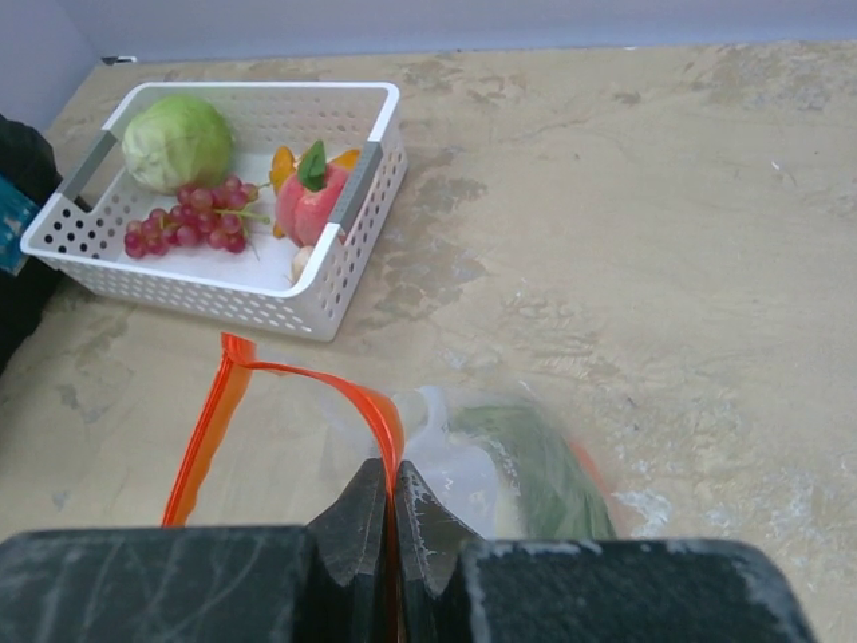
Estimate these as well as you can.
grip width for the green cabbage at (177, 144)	9.5cm
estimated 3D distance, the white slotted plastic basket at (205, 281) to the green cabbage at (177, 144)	16.5cm
